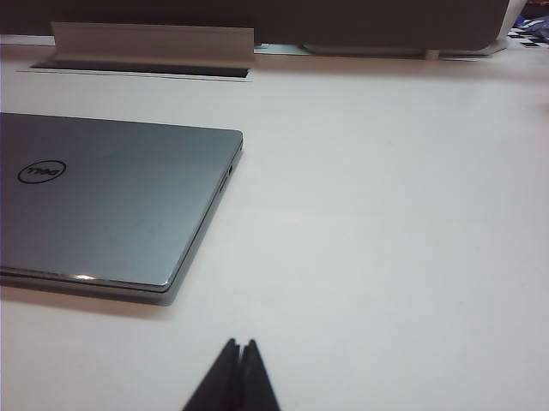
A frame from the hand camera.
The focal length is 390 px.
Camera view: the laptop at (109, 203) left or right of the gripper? left
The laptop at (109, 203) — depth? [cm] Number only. 32.1
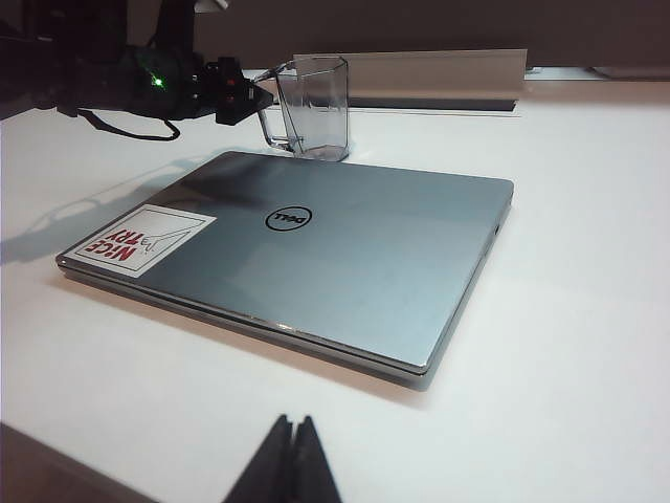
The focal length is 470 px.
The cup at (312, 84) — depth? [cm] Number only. 48.2
